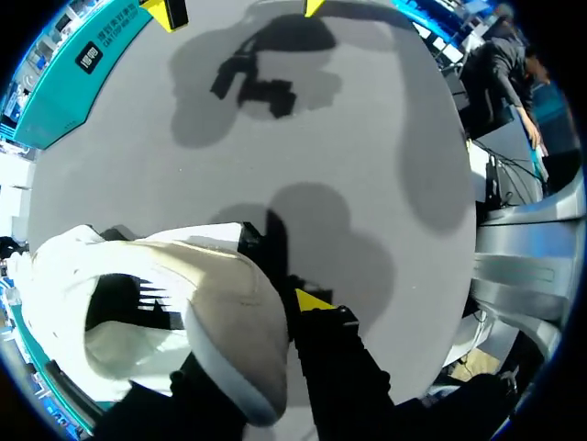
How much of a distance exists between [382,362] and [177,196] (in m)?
0.282

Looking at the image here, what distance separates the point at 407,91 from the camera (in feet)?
0.569

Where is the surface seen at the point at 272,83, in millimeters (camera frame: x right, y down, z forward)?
(-15, -144, 168)

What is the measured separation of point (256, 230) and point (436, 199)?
19.4cm

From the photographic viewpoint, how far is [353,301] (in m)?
0.162

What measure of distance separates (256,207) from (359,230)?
0.305 feet

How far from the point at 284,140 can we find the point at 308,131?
0.079ft

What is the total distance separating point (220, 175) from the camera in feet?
0.534

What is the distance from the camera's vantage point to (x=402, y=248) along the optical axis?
0.542 feet

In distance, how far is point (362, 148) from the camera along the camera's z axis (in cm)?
16.8

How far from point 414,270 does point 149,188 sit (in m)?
0.284

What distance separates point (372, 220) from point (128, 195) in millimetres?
252

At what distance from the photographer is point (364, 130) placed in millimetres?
169

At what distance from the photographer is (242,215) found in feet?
0.532

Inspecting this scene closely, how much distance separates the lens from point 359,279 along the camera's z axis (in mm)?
163

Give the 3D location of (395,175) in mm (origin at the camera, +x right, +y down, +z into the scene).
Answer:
(108, -43, 168)

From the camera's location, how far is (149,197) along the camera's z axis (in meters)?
0.159

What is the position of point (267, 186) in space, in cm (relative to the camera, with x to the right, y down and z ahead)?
(-1.7, -2.9, 16.4)
